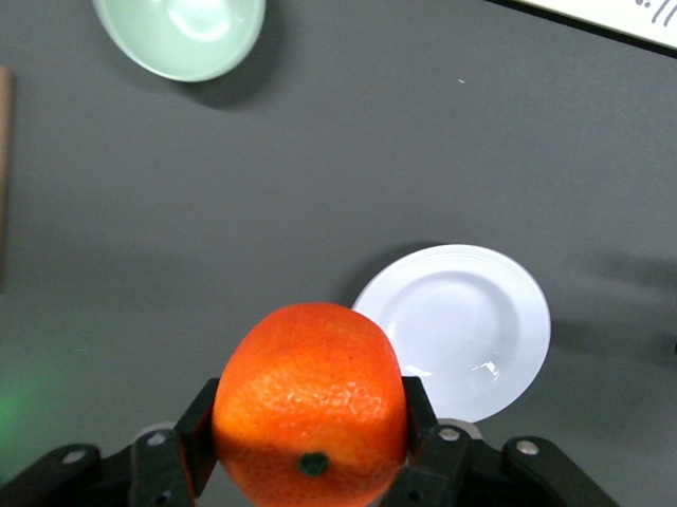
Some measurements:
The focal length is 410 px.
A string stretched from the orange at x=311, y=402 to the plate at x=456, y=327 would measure 37 cm.
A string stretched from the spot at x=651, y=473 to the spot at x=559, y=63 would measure 53 cm.
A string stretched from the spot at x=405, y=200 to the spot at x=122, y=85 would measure 31 cm.
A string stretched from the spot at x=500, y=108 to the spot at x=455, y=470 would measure 39 cm.
